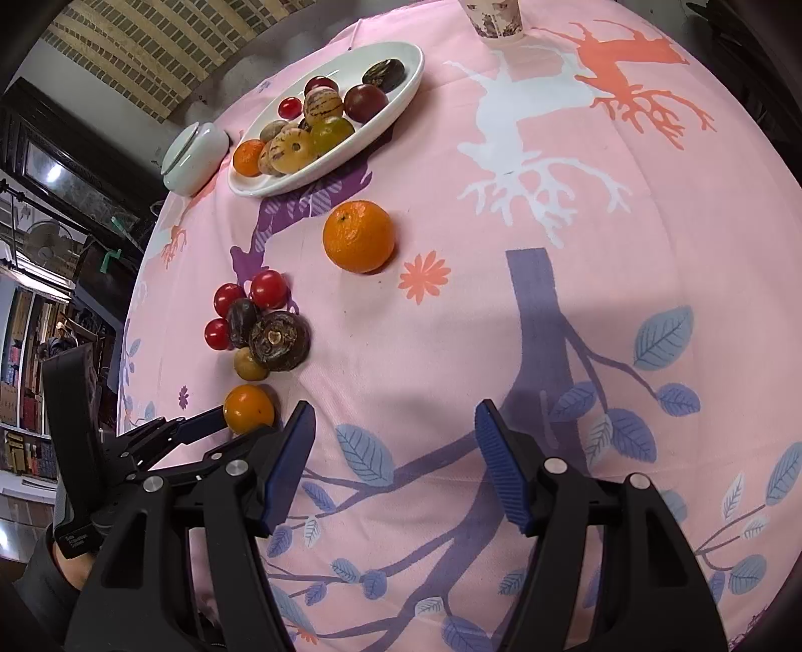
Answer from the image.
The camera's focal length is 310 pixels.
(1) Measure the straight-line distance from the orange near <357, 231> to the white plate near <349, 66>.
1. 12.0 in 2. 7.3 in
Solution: 1.
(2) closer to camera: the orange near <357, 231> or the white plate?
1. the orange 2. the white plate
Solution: 1.
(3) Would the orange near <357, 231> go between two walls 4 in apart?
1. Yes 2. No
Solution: 1.
